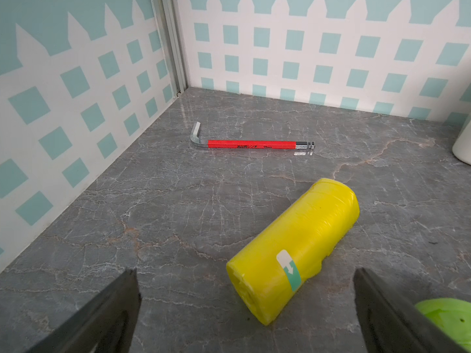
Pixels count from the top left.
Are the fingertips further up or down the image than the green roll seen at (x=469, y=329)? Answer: up
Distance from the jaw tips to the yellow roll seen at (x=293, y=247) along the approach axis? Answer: 6.0 cm
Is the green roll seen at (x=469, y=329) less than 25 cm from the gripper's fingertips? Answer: yes
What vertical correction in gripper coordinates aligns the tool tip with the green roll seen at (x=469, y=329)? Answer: down by 5.6 cm
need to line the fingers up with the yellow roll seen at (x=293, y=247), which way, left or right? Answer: right
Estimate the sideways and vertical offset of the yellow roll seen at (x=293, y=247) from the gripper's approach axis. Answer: right by 3.9 cm, then down by 4.4 cm
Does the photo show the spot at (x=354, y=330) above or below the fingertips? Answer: below
